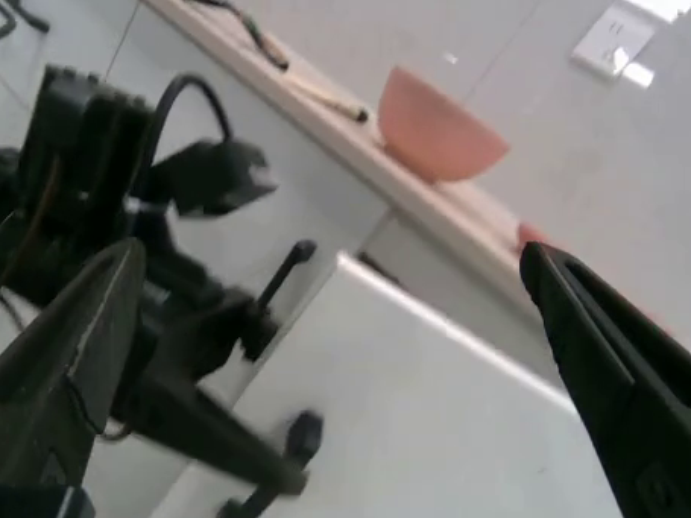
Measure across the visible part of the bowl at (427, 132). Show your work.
Actual span ≈ 12.4 cm
Edges: (382, 97), (480, 172)
Span in pixels = √((480 − 382)² + (172 − 97)²) = 123 px
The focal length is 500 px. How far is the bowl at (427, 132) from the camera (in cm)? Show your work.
Depth = focal length × actual span / span in pixels = 500 × 12.4 / 123 = 50.4 cm
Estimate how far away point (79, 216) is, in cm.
23.9
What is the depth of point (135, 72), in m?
0.577
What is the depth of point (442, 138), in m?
0.465
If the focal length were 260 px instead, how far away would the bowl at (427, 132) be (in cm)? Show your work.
Depth = focal length × actual span / span in pixels = 260 × 12.4 / 123 = 26.2 cm
